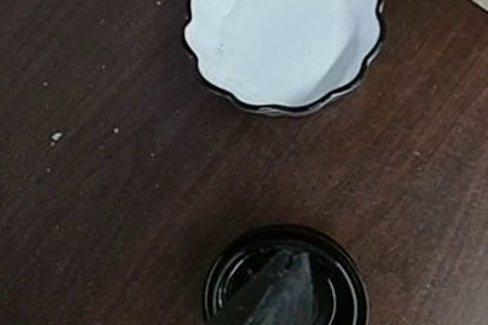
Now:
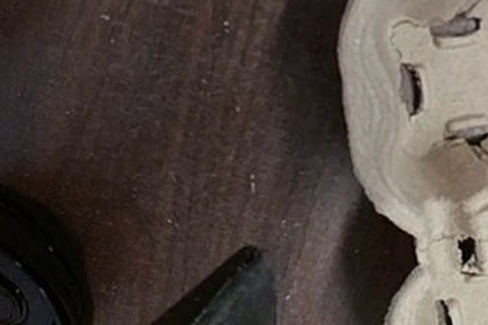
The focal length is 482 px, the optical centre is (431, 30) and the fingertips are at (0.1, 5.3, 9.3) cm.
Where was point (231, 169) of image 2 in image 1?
[479, 259]
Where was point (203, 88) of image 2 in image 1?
[473, 208]
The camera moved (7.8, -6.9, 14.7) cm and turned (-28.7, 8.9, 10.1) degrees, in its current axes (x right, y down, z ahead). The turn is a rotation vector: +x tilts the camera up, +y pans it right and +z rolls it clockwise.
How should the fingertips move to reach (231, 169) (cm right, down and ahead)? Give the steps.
Match in image 1: (479, 259)
Lens distortion: too large to triangulate
Depth by eye: about 18.2 cm
Right of the camera: about -8.3 cm
Down from the camera: about 5.8 cm
Offset = (right, down, depth) - fingertips = (-8.3, 5.8, 18.2) - (0.1, 5.3, 9.3) = (-8.4, 0.5, 8.9) cm
Between the fingers? no
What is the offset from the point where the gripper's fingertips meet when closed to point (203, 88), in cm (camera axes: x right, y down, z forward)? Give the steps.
Match in image 1: (473, 208)
Lens distortion: too large to triangulate
Depth by eye: about 18.2 cm
Right of the camera: about -9.4 cm
Down from the camera: about 2.4 cm
Offset = (right, down, depth) - fingertips = (-9.4, 2.4, 18.2) - (0.1, 5.3, 9.3) = (-9.5, -2.9, 8.9) cm
Between the fingers? no
